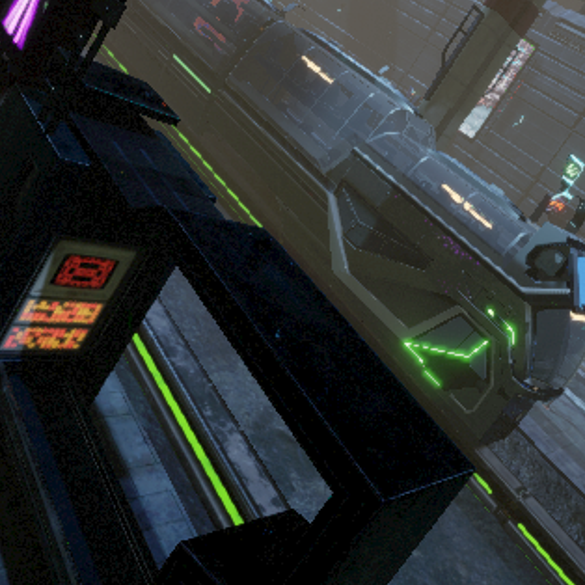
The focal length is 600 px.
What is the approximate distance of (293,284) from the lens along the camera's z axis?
509 centimetres

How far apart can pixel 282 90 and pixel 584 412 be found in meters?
15.5

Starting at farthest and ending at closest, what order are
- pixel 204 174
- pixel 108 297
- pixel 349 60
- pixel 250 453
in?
pixel 204 174, pixel 349 60, pixel 250 453, pixel 108 297

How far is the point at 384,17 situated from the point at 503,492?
33.9m

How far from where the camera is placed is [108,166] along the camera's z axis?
5.82m

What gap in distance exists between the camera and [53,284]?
6.78 meters

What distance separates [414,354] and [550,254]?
4197 millimetres

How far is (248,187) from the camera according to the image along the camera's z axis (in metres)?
20.8

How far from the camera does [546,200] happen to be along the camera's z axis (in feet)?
58.2

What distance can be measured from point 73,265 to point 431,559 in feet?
27.1

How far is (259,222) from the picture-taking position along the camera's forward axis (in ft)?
65.3

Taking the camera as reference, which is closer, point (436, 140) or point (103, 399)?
point (103, 399)

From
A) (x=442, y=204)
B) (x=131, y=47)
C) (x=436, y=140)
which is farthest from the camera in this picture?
(x=131, y=47)

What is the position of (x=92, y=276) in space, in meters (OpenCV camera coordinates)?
(-2.06, -0.24, 6.97)

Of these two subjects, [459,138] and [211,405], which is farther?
[459,138]

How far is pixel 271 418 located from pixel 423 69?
1172 inches

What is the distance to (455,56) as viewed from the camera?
18.4 m

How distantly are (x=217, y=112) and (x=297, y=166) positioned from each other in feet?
15.3

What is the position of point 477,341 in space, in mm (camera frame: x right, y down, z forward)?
(4255, 1100, 13344)

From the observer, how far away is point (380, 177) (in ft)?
49.9

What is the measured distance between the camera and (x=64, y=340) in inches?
291

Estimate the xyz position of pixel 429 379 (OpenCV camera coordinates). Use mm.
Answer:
(3324, 2006, 14288)

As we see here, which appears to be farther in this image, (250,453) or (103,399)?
(250,453)
